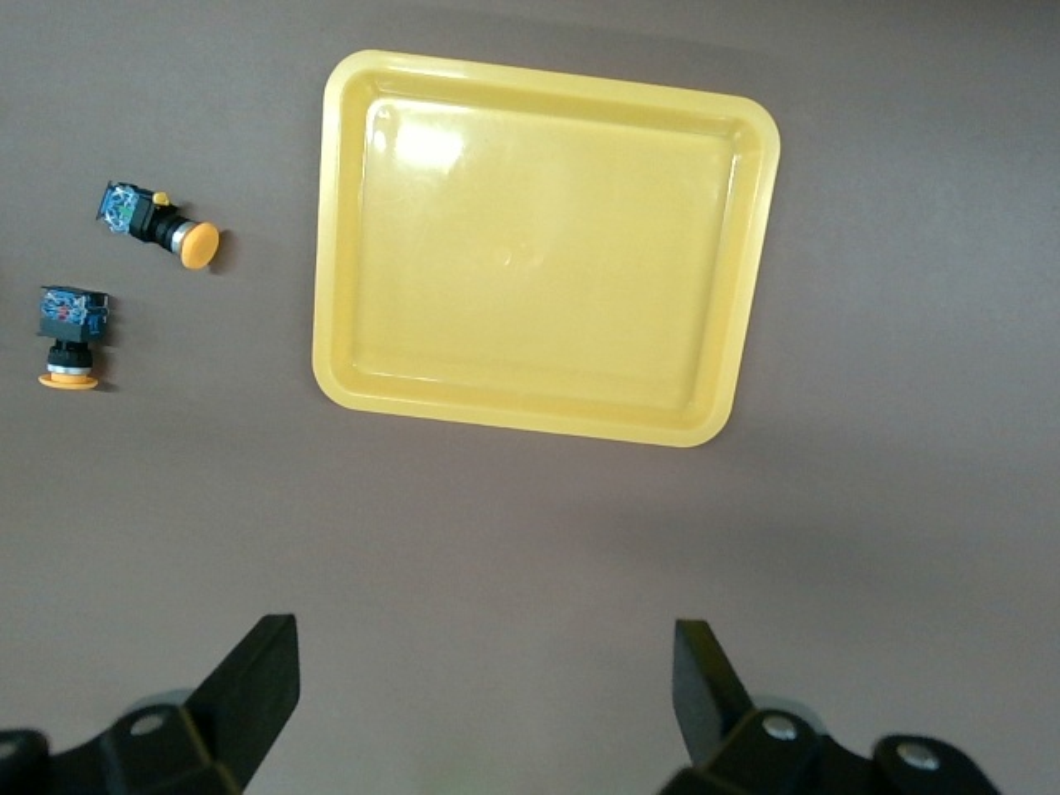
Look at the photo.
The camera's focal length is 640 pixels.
(1) Width of the yellow tray please. Measure in m. A rough figure will do.
Solution: 0.33 meters
(2) How far back from the lens is the yellow tray (m)? A rough figure will do.
Solution: 0.51 meters
